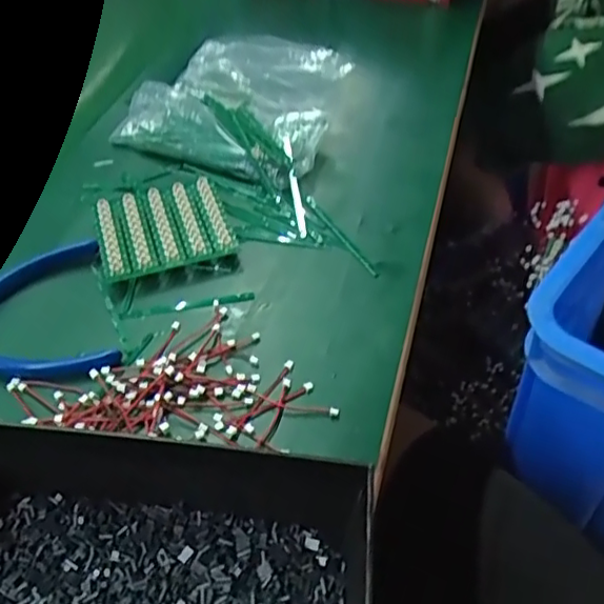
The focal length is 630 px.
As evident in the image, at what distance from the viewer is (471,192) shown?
45.35 inches

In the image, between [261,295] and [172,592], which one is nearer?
[172,592]

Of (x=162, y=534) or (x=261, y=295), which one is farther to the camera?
(x=261, y=295)

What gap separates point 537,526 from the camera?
46.6cm

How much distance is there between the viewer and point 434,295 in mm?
820

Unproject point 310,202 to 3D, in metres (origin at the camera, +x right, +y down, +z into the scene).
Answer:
(0.007, -0.073, 0.463)

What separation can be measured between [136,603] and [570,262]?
1.264 feet

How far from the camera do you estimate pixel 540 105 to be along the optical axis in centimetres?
100.7

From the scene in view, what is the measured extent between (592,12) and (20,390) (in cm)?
106.2

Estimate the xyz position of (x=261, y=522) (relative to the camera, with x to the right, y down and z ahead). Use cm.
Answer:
(-1.7, 9.4, 27.2)

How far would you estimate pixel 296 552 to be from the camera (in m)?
0.264

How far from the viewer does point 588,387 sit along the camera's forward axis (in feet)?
1.430

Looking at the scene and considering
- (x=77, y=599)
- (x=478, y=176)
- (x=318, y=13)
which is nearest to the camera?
(x=77, y=599)

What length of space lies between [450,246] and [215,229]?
0.493 m

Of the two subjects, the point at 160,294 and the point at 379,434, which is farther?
the point at 160,294

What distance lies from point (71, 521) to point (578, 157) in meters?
1.078

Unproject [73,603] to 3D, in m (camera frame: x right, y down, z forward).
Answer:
(-0.087, 0.115, 0.242)

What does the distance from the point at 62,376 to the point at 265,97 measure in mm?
306

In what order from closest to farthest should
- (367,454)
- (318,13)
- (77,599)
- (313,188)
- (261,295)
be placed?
(77,599), (367,454), (261,295), (313,188), (318,13)

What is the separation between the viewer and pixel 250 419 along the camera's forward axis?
1.123ft

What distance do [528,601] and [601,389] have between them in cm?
15.5

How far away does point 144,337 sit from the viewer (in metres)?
0.384

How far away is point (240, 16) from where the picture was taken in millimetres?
726
